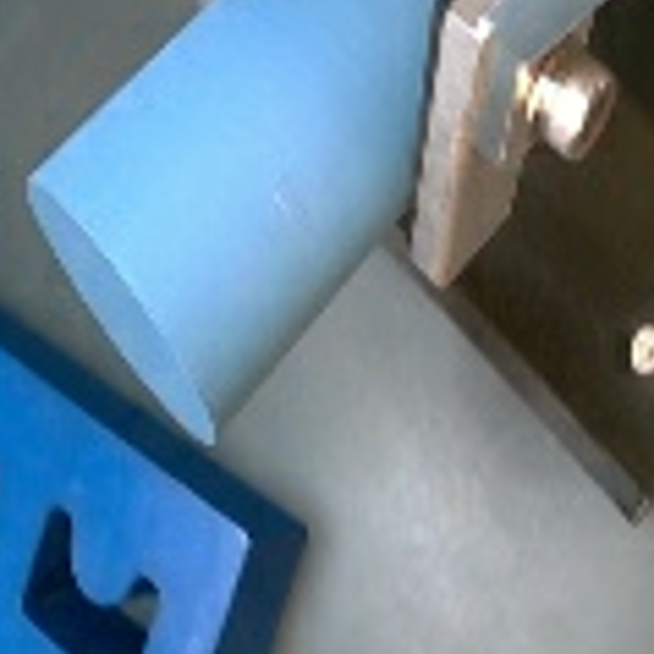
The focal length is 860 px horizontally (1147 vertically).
### What distance is the surface at [250, 206] from the camera at, in m? Format: JSON
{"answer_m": 0.124}

### Please compute the straight-line distance between the surface at [272, 19] and the surface at [118, 118]. Use m. Format: JSON
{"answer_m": 0.027}

### Of the two, the surface at [535, 337] and the surface at [118, 118], which is closest to the camera? Format: JSON
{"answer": "surface at [118, 118]"}

